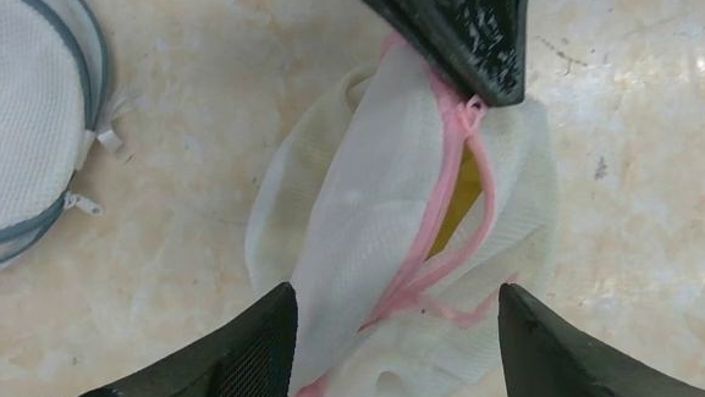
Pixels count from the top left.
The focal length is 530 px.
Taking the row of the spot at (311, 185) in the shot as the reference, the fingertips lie below it.
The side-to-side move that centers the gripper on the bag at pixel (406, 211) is 0.2 cm to the right.
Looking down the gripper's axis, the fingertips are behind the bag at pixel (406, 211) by 1.9 cm.
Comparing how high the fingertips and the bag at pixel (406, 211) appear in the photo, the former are lower.
